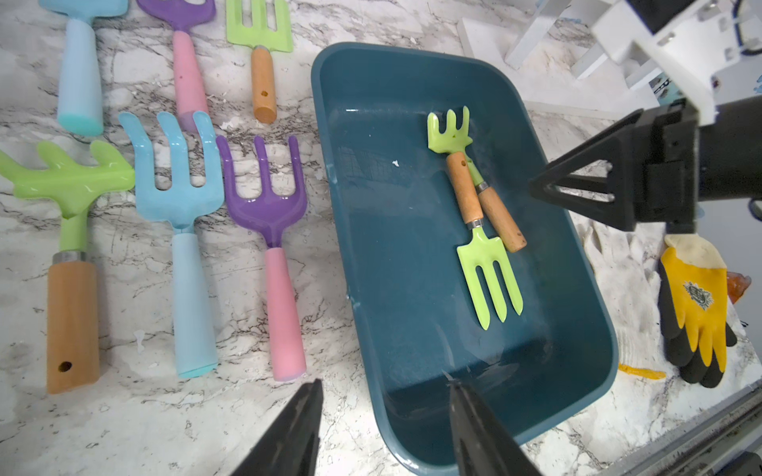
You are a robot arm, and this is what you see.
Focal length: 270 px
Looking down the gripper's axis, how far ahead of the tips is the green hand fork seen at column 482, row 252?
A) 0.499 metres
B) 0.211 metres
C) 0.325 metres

B

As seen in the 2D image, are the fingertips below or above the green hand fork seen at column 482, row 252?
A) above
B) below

B

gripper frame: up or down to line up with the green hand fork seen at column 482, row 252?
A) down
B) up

A

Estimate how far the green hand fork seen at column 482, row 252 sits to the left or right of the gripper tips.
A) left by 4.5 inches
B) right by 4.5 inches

B

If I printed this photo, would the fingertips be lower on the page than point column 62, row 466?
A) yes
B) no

B

